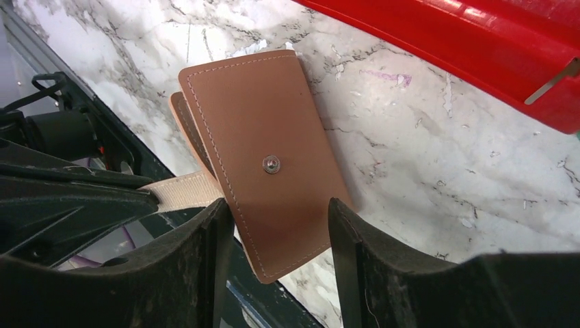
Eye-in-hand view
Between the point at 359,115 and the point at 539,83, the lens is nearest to the point at 539,83.
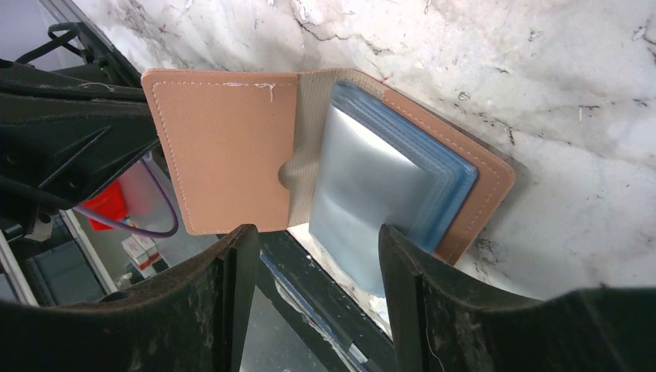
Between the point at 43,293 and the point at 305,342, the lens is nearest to the point at 305,342.
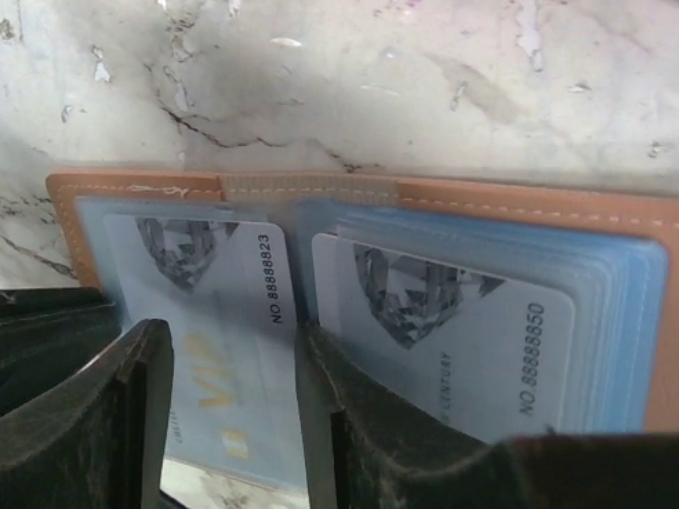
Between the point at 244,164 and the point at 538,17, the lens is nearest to the point at 538,17.
